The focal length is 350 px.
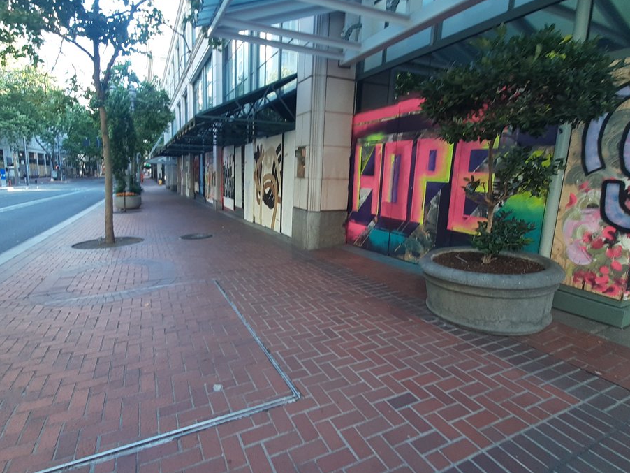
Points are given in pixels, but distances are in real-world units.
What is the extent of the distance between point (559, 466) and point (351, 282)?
374 centimetres

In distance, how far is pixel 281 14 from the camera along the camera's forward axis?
21.1ft

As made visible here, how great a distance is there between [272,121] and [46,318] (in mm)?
6866

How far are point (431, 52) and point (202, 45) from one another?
53.1 feet

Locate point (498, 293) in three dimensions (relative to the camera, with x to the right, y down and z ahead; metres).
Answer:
(1.94, 0.61, 4.01)

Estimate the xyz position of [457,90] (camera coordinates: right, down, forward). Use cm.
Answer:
(150, -157, 398)

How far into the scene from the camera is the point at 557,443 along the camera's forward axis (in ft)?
8.37

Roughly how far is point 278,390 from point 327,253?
202 inches

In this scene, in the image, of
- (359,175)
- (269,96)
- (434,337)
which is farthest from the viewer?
(269,96)

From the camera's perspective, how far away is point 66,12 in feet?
21.8

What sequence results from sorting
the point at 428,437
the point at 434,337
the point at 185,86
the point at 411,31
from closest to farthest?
the point at 428,437 → the point at 434,337 → the point at 411,31 → the point at 185,86

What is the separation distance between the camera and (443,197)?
6.22m

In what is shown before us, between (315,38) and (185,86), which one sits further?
(185,86)

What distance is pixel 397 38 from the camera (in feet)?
19.7

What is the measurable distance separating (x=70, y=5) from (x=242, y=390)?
322 inches

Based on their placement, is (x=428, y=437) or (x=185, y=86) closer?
(x=428, y=437)

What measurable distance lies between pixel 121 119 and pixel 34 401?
1571 cm

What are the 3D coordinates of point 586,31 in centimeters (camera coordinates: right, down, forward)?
(310, -237, 443)

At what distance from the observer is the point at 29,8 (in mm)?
6576

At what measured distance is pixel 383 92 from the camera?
7.47m

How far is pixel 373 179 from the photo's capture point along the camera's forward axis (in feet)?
25.2

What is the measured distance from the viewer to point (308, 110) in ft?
26.0
